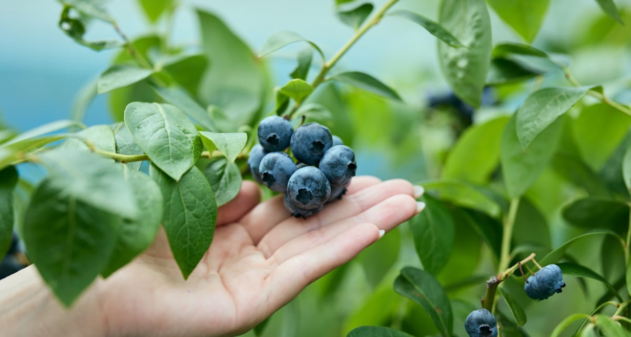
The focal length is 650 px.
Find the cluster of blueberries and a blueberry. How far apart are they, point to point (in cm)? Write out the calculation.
Cluster of blueberries: at (310, 166), depth: about 29.4 cm
Blueberry: at (545, 283), depth: about 28.0 cm
Offset in the image plane: about 11.2 cm
Depth offset = 29.4 - 28.0 = 1.4 cm
Distance = sqrt(offset in the image plane^2 + depth offset^2) = sqrt(11.2^2 + 1.4^2) = 11.3 cm
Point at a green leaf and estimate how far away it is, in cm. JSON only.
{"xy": [67, 238], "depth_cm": 22.3}
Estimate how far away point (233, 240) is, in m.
0.333
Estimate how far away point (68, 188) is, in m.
0.224
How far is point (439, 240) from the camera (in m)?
0.334
